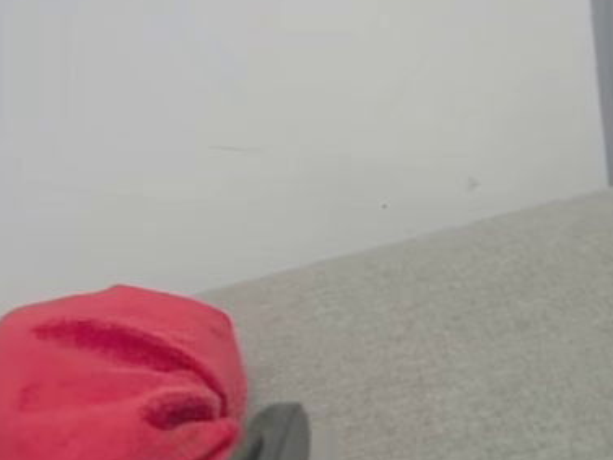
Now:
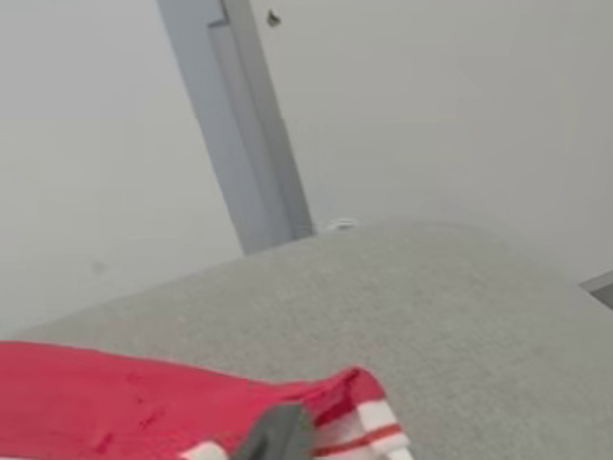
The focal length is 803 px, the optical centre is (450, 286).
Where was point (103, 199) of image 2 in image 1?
[484, 113]
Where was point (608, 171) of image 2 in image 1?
out of view
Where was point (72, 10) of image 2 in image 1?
out of view
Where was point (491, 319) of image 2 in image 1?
out of view
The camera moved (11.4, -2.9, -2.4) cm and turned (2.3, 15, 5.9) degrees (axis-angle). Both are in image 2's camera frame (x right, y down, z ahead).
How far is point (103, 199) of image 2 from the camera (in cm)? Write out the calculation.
In image 1: (484, 113)
Lens distortion: small
With the camera's turn undone = (484, 113) rotated by (-2.3, -15, -5.9) degrees = (255, 151)
Shift in x = 255 - 103 = 152 px
Pixels from centre = 255 - 450 = -195 px
Depth = (focal length * move right - pixels from centre * move ahead) / shift = (803 * 11.4 - (-195) * (-2.4)) / 152 = (9154.2 - 468) / 152 = 8686.2 / 152 = 57.1 cm
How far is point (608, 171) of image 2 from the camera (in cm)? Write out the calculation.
In image 1: out of view, so can't triangulate
Depth ~ 87.0 cm
